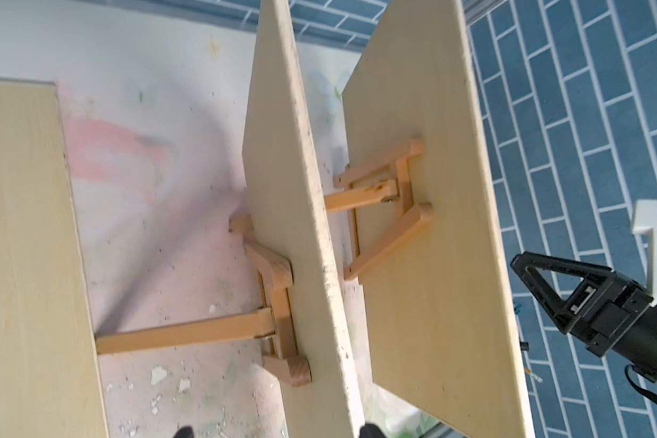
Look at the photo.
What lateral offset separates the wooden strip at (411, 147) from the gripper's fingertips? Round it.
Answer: right: 14 centimetres
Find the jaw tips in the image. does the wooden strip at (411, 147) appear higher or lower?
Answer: higher
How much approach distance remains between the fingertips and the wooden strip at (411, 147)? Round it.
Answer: 31 centimetres
